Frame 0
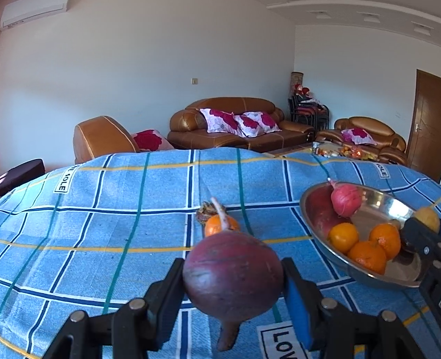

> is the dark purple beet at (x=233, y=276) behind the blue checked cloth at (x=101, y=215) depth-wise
No
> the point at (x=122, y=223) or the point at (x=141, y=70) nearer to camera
point at (x=122, y=223)
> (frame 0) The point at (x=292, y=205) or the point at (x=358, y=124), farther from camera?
point at (x=358, y=124)
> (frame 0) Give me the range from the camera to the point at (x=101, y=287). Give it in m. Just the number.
0.172
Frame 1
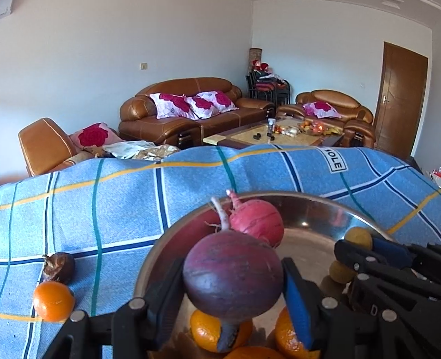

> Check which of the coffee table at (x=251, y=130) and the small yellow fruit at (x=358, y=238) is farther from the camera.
coffee table
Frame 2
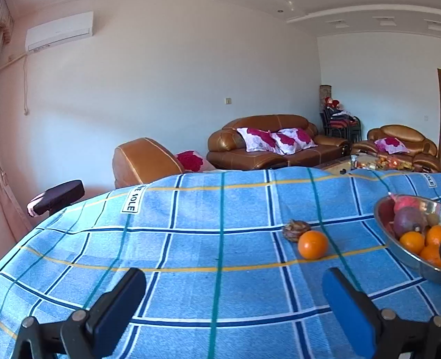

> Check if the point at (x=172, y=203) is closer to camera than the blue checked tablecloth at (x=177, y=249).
No
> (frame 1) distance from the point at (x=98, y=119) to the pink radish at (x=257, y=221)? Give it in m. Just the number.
2.536
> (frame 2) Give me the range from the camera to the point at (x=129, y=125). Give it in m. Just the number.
2.183
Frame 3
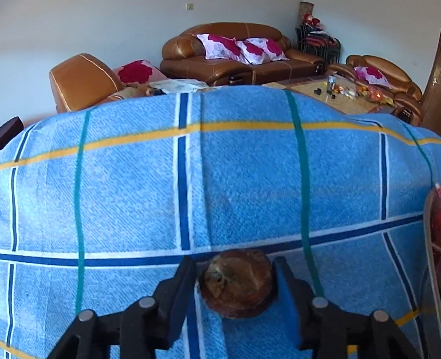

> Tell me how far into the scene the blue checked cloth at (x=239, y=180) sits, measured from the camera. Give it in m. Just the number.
0.130
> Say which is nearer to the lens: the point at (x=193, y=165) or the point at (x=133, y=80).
point at (x=193, y=165)
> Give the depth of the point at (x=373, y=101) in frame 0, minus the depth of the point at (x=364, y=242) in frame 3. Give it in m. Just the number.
2.890
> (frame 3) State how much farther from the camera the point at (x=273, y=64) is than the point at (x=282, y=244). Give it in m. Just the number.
1.970
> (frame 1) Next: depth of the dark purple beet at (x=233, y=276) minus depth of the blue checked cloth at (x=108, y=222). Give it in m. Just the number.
-0.117
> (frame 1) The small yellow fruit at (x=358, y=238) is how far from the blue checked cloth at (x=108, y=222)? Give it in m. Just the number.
0.239
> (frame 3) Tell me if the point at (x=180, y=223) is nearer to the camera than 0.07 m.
No
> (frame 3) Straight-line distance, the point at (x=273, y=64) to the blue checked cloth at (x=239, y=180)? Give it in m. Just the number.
2.436
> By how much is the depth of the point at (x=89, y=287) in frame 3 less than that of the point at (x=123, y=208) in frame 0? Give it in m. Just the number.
0.196
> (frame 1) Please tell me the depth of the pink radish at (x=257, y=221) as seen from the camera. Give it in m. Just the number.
0.169
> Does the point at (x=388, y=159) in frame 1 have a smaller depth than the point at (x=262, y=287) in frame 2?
No
